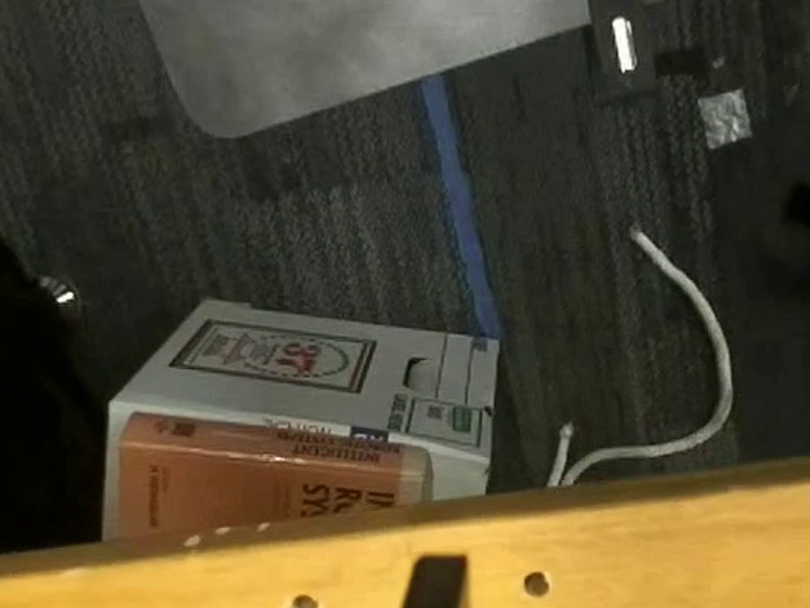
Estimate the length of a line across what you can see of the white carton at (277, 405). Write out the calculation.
True span ≈ 38.9 cm
Endpoints: (108, 425), (495, 380)
Span in the image = √((495 − 108)² + (425 − 380)²) = 390 px
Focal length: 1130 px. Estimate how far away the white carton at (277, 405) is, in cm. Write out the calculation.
Depth = focal length × true span ÷ span in the image = 1130 × 38.9 ÷ 390 = 112.7 cm
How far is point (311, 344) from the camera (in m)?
1.202
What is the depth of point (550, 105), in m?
1.208
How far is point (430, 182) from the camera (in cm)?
124.0
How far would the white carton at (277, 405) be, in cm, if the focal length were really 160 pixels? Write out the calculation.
Depth = focal length × true span ÷ span in the image = 160 × 38.9 ÷ 390 = 16.0 cm
